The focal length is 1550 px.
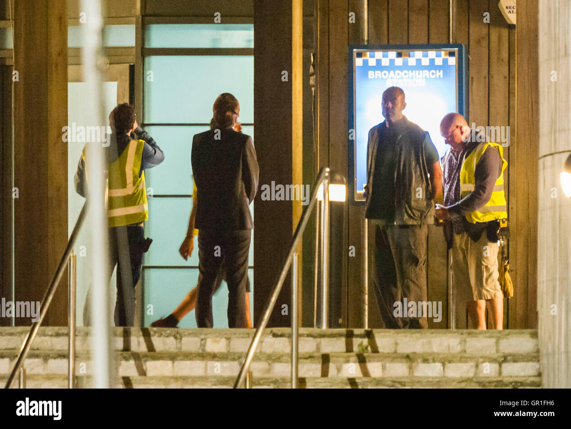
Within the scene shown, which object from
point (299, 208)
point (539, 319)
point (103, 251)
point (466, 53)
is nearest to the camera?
point (103, 251)

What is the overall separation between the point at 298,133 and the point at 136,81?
370 centimetres

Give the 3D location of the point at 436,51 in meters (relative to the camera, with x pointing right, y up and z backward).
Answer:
(1.37, 1.47, -14.05)

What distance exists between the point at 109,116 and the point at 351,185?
4.63 meters

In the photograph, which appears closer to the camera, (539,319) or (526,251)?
(539,319)

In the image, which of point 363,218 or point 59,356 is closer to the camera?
point 59,356

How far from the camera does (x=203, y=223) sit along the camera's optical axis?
9906 millimetres

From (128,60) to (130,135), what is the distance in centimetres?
592

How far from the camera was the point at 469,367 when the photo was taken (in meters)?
8.80

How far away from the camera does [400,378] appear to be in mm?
8672

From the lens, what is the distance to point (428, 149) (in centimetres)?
1047

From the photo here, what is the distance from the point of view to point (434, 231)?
14688 mm

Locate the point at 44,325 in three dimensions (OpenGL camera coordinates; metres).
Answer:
(-2.11, -0.96, -13.59)

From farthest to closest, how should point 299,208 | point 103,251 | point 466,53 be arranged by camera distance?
point 466,53
point 299,208
point 103,251

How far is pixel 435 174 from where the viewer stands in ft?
34.1

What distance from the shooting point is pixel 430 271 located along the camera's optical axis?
48.4ft

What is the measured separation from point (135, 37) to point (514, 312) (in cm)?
474

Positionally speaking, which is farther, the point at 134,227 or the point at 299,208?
the point at 299,208

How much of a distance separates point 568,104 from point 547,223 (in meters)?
0.77

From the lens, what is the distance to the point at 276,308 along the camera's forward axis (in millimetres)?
12078

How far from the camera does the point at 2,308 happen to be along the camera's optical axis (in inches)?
593

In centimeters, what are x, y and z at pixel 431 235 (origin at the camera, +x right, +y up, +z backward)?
(138, -20, -1473)

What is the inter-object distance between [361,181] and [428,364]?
18.4 feet
